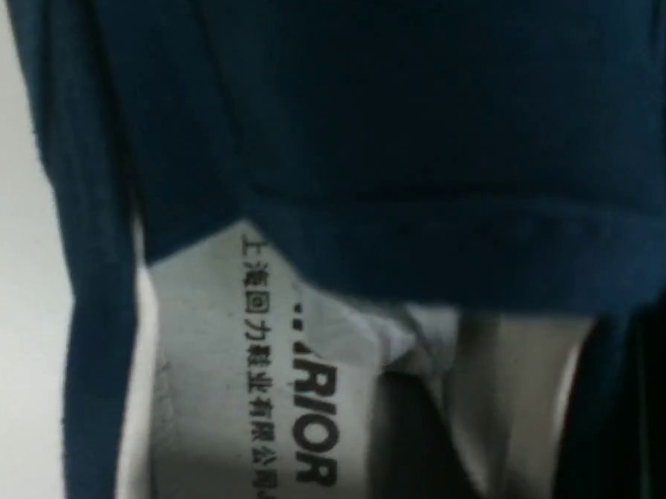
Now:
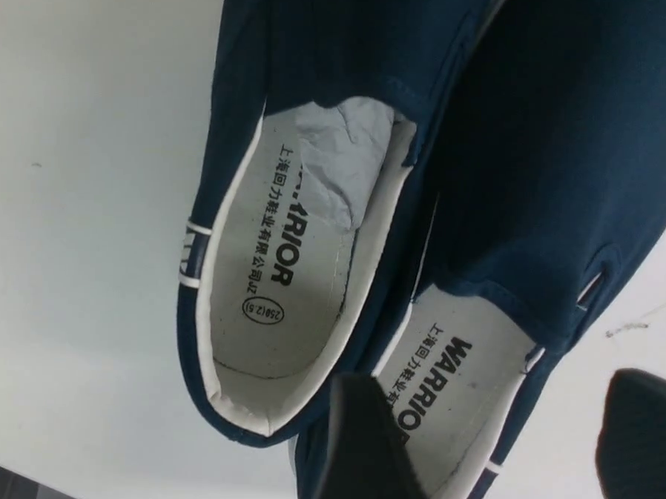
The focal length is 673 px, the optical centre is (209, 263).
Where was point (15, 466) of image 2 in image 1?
out of view
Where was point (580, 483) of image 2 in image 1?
out of view
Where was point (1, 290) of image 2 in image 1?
out of view
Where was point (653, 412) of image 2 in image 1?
on the gripper
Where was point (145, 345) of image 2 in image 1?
out of view
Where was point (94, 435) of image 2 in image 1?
out of view
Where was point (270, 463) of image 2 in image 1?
out of view
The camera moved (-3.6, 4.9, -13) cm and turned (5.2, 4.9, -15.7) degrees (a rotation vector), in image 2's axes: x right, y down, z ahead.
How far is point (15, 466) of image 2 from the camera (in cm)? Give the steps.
Match in image 1: out of view, so can't triangulate
Depth by eye: about 32.3 cm
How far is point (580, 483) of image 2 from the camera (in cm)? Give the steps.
Match in image 1: out of view, so can't triangulate
Depth by eye: about 28.8 cm
